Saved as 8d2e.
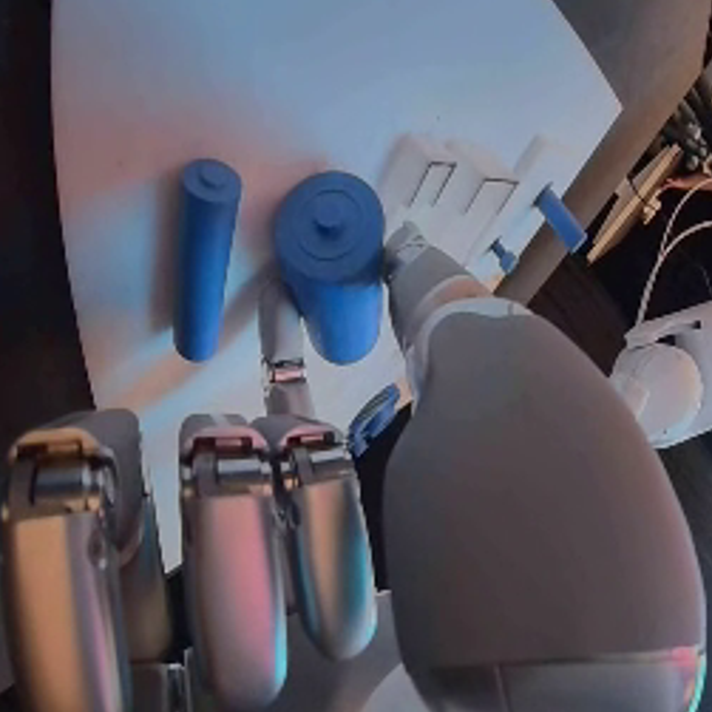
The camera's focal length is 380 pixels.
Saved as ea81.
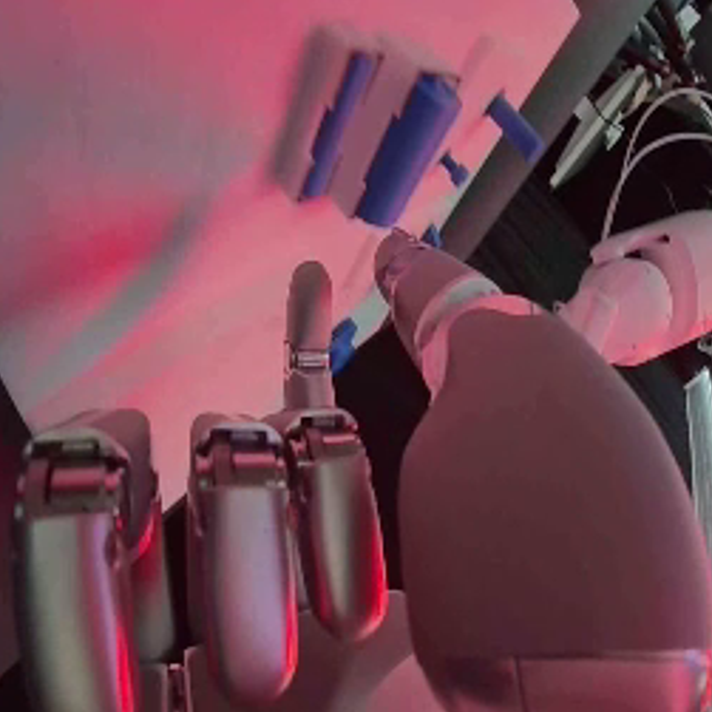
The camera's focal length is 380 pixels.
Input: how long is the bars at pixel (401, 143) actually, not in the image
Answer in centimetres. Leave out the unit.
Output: 6.0
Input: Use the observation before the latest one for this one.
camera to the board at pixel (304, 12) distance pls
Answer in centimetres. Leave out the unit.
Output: 7.1
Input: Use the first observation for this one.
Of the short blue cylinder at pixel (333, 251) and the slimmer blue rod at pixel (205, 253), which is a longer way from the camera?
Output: short blue cylinder
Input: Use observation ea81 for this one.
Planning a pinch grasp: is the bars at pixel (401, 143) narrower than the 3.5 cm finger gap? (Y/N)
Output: Y
